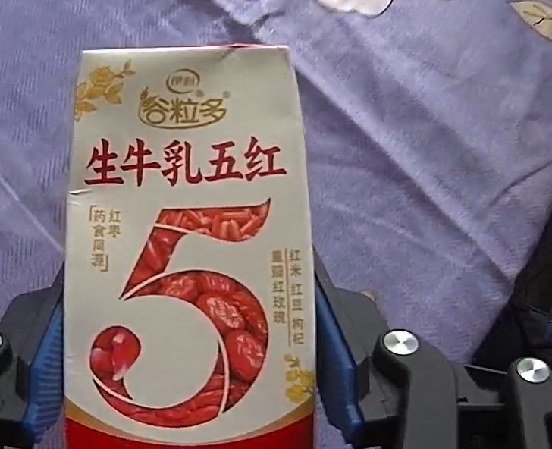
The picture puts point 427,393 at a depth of 73 mm.
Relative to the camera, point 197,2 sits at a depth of 180 mm.
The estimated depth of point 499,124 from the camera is 196 mm.
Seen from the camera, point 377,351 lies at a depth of 84 mm.
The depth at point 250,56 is 104 mm.
